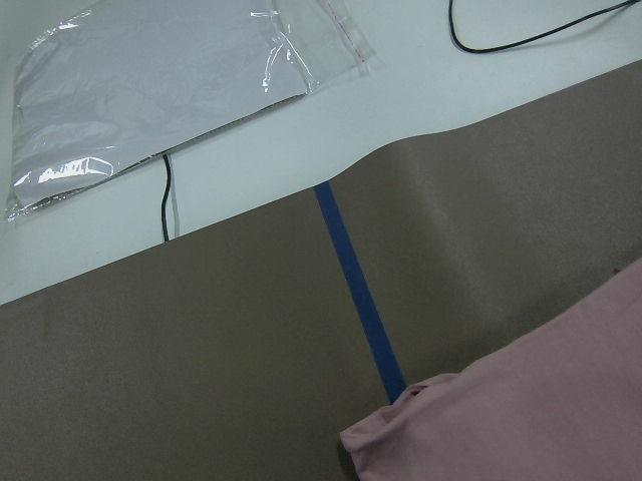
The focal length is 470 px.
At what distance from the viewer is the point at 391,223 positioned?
0.267 meters

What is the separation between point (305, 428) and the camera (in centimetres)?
22.6

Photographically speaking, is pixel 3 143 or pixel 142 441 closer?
pixel 142 441

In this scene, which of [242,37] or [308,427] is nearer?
[308,427]

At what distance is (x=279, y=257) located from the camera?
0.904ft

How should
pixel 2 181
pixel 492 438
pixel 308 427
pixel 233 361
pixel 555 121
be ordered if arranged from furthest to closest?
pixel 2 181 > pixel 555 121 > pixel 233 361 > pixel 308 427 > pixel 492 438

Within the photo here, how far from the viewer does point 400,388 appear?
0.740ft

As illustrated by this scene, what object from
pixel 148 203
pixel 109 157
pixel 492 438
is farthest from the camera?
pixel 109 157

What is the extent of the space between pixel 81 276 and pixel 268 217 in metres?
0.129

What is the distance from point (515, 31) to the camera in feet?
1.504

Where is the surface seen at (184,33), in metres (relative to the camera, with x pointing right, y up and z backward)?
(-0.166, 0.254, -0.563)

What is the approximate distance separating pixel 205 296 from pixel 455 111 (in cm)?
28.8

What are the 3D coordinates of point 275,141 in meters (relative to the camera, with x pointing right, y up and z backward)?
(-0.046, 0.101, -0.462)

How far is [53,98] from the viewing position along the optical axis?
56.8 centimetres

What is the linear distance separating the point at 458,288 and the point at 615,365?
0.249 ft

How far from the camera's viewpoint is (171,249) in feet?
0.974

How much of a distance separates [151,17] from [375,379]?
0.562m

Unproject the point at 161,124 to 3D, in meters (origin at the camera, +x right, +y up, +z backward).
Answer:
(-0.174, 0.128, -0.505)

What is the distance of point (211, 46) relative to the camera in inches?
21.35

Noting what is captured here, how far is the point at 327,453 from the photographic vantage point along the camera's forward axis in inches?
8.62

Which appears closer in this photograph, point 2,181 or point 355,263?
point 355,263

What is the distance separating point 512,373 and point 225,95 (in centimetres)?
41.0
